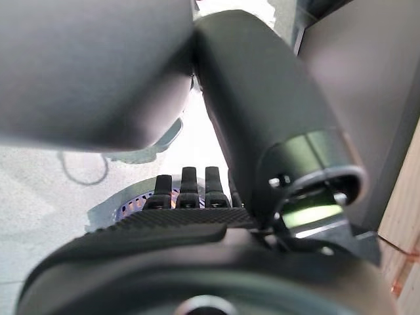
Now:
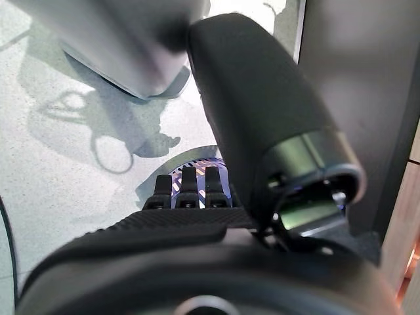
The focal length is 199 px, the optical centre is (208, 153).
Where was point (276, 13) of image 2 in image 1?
hidden
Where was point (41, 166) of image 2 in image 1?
out of view
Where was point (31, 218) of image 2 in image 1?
out of view
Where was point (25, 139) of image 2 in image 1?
out of view
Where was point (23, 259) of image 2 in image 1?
out of view
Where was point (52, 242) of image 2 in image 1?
out of view
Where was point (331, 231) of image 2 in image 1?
on the gripper
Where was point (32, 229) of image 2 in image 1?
out of view
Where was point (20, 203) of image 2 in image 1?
out of view
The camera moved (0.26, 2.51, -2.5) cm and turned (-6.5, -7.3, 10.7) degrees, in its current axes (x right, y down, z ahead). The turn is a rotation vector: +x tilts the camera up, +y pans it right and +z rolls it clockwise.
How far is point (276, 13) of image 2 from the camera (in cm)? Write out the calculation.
In image 1: hidden, so can't triangulate
Depth ≈ 54.7 cm
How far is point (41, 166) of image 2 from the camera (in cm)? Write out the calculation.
In image 1: out of view, so can't triangulate
Depth ≈ 44.0 cm
